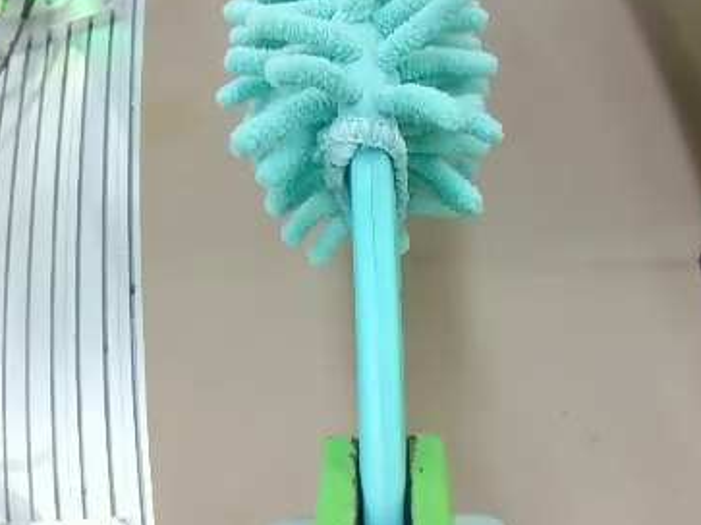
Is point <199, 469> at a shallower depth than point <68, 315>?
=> yes
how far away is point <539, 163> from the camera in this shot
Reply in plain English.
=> Roughly 47.6 centimeters from the viewpoint.
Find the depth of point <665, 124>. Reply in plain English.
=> Point <665, 124> sits about 46.0 centimeters away.
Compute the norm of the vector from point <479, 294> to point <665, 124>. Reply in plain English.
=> 18.3 centimeters
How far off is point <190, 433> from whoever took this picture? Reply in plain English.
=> Its depth is about 47.2 centimeters.
